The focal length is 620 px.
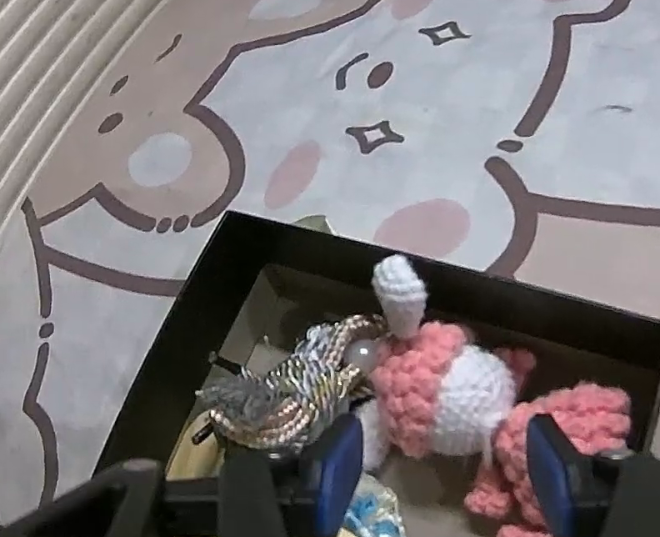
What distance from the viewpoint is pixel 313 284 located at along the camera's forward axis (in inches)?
12.16

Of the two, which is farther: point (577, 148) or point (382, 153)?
point (382, 153)

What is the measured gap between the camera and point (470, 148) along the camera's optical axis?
1.107 ft

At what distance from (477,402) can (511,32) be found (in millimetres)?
271

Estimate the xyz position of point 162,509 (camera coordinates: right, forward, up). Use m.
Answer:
(-0.027, 0.088, -0.036)

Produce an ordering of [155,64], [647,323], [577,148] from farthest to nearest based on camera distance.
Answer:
[155,64] → [577,148] → [647,323]

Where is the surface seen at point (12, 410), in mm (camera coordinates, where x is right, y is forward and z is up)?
(-217, 368, -92)

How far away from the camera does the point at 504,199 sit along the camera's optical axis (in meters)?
0.313

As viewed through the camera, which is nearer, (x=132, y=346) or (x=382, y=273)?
(x=382, y=273)

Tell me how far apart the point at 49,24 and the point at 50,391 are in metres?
0.311

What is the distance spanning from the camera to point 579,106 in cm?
32.9

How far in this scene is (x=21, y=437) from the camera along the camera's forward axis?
1.158ft

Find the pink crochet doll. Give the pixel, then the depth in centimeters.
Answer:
[461,397], 21.8 centimeters

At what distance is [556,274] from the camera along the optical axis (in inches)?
11.12

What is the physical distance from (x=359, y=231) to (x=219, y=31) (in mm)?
264

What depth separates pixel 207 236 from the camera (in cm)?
37.2

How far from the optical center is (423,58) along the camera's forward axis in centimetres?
38.9

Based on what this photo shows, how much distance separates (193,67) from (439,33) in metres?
0.200
